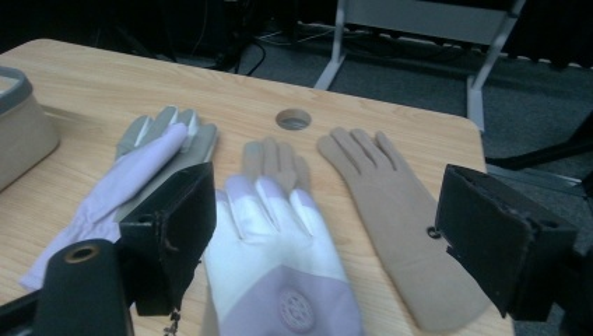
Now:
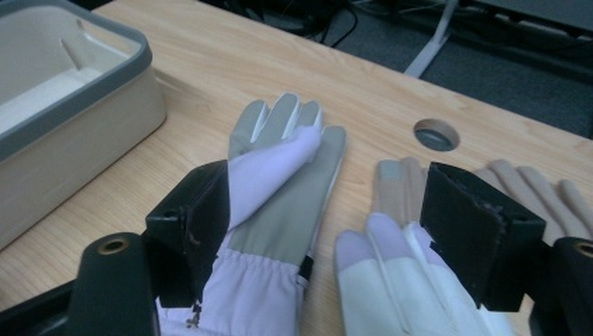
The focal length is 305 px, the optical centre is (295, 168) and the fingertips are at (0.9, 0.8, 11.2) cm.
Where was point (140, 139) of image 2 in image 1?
[33, 163]
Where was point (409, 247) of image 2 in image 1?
[254, 190]
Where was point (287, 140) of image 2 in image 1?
[159, 137]
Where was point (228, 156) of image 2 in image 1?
[114, 160]
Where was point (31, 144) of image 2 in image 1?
out of view
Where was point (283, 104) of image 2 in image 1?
[164, 115]
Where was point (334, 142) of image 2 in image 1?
[206, 135]
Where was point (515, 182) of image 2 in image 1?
[345, 140]
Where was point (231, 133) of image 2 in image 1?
[118, 143]
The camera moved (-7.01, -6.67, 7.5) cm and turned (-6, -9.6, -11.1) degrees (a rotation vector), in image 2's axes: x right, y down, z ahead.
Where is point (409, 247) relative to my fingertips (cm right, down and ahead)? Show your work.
In image 1: (254, 190)
Lens distortion: small
Without the rotation = (254, 190) rotated by (6, 9.6, 11.1) degrees = (305, 155)
Shift in x = 305 − 409 = -104 px
Pixels from centre = 305 − 295 = 10 px
Depth = (focal length × move right − pixels from centre × move ahead) / shift = (305 × (-7.01) − 10 × 7.5) / (-104) = (-2138.05 − 75) / (-104) = -2213.05 / (-104) = 21.3 cm
Right of the camera = (x − centre x) × depth / focal length = (409 − 295) × 21.3 / 305 = 8.0 cm
Down from the camera = (y − centre y) × depth / focal length = (247 − 168) × 21.3 / 305 = 5.5 cm
From the fingertips = (right, down, depth) − fingertips = (8.0, 5.5, 21.3) − (0.9, 0.8, 11.2) = (7.1, 4.7, 10.1) cm
Between the fingers? no
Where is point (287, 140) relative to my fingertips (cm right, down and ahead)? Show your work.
In image 1: (159, 137)
Lens distortion: small
Without the rotation = (159, 137) rotated by (6, 9.6, 11.1) degrees = (225, 87)
Shift in x = 225 − 287 = -62 px
Pixels from centre = 225 − 295 = -70 px
Depth = (focal length × move right − pixels from centre × move ahead) / shift = (305 × (-7.01) − (-70) × 7.5) / (-62) = (-2138.05 − (-525)) / (-62) = -1613.05 / (-62) = 26.0 cm
Right of the camera = (x − centre x) × depth / focal length = (287 − 295) × 26.0 / 305 = -0.7 cm
Down from the camera = (y − centre y) × depth / focal length = (140 − 168) × 26.0 / 305 = -2.4 cm
From the fingertips = (right, down, depth) − fingertips = (-0.7, -2.4, 26.0) − (0.9, 0.8, 11.2) = (-1.6, -3.2, 14.8) cm
Between the fingers? no
